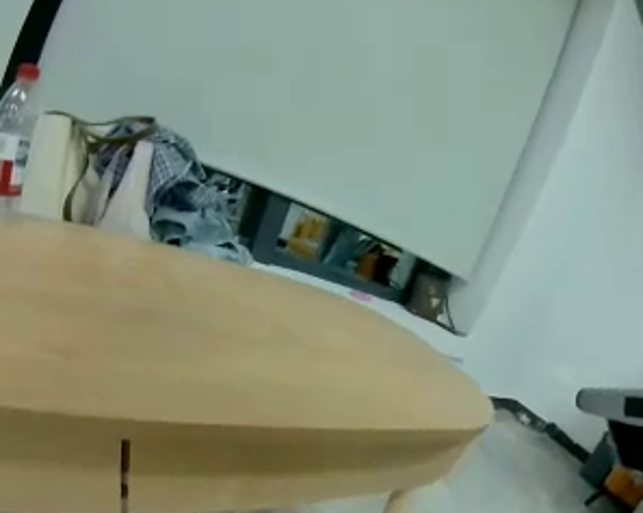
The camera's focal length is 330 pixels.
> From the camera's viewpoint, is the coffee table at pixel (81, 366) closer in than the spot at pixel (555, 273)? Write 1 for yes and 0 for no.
1
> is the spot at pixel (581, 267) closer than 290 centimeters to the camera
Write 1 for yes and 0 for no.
1
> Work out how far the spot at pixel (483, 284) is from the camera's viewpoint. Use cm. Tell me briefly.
Roughly 136 centimeters.
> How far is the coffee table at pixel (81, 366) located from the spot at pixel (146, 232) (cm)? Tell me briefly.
About 55 centimeters, straight-line.
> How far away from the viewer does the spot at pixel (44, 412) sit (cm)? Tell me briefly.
Roughly 13 centimeters.
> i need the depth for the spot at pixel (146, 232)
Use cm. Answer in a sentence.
The depth is 67 centimeters.
